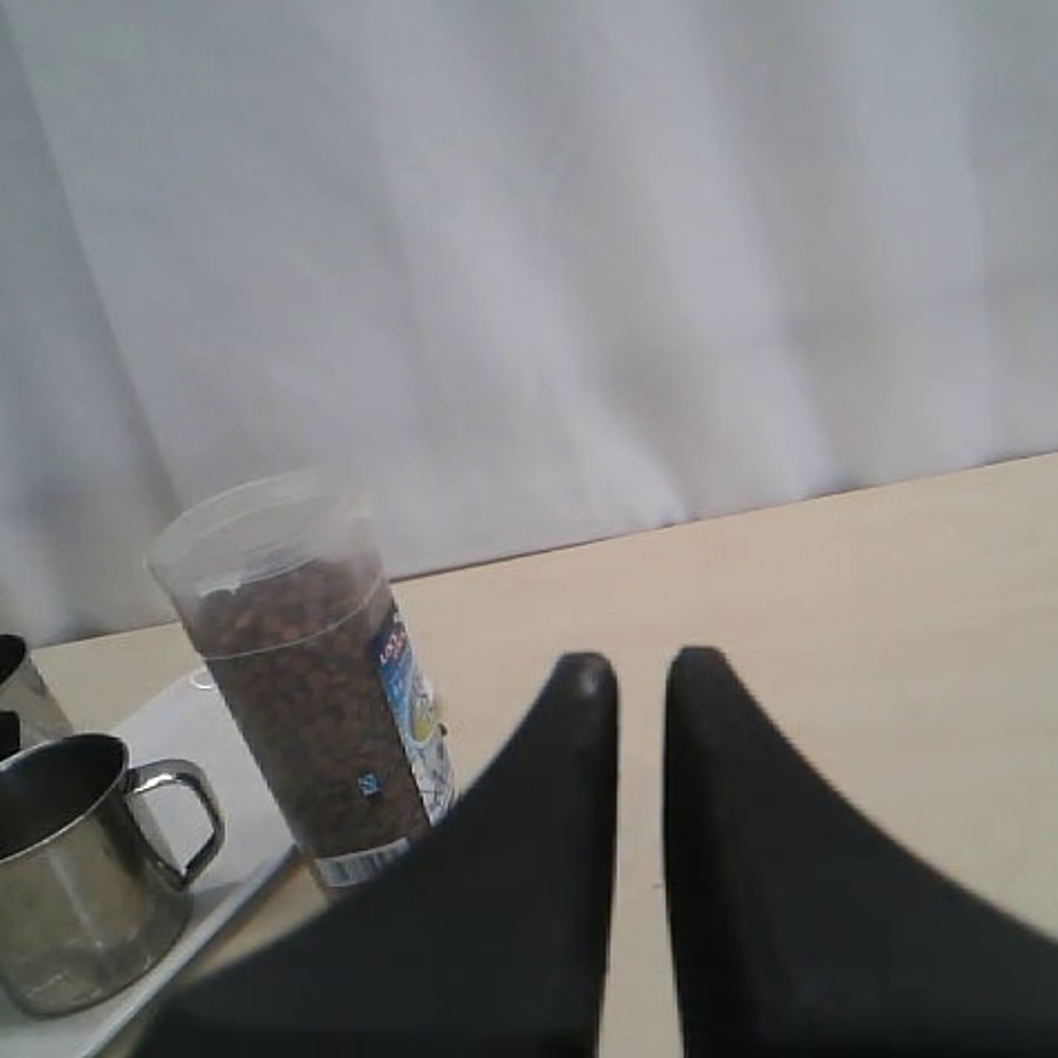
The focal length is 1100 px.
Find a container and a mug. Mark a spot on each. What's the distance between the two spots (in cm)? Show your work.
Container: pixel (272, 578), depth ≈ 40.0 cm
Mug: pixel (54, 874), depth ≈ 42.4 cm
Offset in the image plane ≈ 14.6 cm
Depth offset = 42.4 − 40.0 = 2.4 cm
Total distance = √(offset in the image plane² + depth offset²) = √(14.6² + 2.4²) = 14.8 cm
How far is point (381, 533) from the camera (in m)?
0.76
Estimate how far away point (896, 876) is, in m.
0.07
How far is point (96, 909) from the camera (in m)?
0.44
